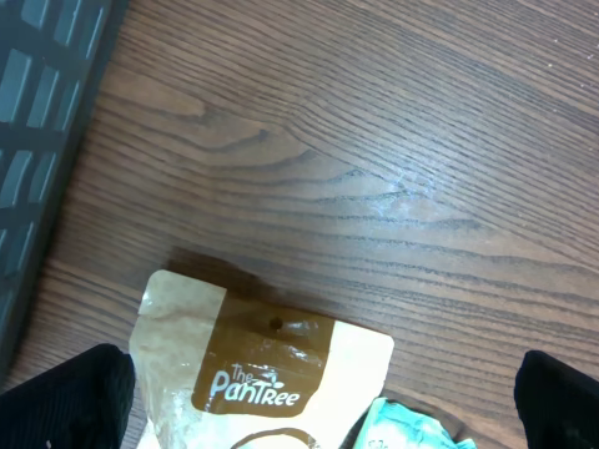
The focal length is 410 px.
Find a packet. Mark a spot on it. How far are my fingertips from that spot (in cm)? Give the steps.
Where the fingertips would meet: at (315, 368), depth ≈ 9.5 cm
Packet: at (261, 373), depth ≈ 22.8 cm
Forward = object depth - fingertip depth = 22.8 - 9.5 = 13.3 cm
Right of the fingertips ≈ -3.2 cm
Down from the fingertips ≈ 5.0 cm
Straight-line distance = √(forward² + right² + down²) = √(13.3² + (-3.2)² + 5.0²) = 14.6 cm
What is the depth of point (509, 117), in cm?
25.5
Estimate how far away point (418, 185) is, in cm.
25.6
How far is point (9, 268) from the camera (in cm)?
19.1
